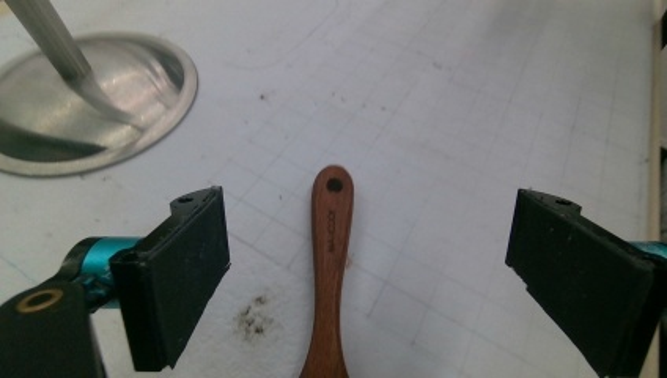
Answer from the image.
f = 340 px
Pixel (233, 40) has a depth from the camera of 29.0 centimetres.
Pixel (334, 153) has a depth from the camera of 22.4 centimetres.
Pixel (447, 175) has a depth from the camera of 21.9 centimetres.
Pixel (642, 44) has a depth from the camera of 32.0 centimetres.
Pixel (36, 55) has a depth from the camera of 25.2 centimetres.
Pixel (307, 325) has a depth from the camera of 16.3 centimetres.
